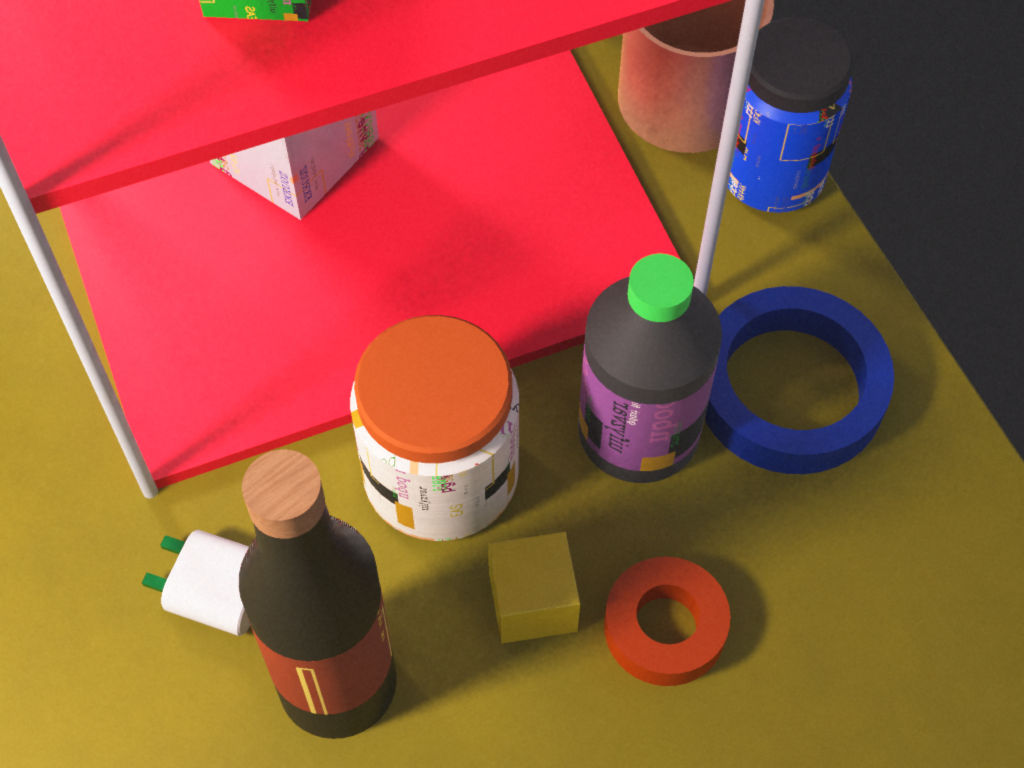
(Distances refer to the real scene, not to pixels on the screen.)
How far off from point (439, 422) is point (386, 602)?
0.120 meters

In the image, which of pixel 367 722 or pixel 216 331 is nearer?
pixel 367 722

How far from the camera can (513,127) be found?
3.222ft

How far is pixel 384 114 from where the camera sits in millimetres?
987

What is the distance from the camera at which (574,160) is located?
970 millimetres

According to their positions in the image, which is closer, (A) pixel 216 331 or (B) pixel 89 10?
(B) pixel 89 10

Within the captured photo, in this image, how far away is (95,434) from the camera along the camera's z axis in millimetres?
893

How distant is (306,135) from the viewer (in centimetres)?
90.0

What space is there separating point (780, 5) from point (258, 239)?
4.847 feet

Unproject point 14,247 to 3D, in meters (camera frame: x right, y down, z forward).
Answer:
(-0.290, -0.080, 0.952)

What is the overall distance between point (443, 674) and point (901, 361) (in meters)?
0.312

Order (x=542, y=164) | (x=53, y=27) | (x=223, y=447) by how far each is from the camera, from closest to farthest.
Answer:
(x=53, y=27) → (x=223, y=447) → (x=542, y=164)

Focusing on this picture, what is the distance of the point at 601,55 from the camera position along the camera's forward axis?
102.2cm

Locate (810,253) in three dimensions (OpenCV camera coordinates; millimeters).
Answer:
(174, -76, 951)

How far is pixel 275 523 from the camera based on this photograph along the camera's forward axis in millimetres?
619

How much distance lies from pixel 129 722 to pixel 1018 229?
5.101 feet

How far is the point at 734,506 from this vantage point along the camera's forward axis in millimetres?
873
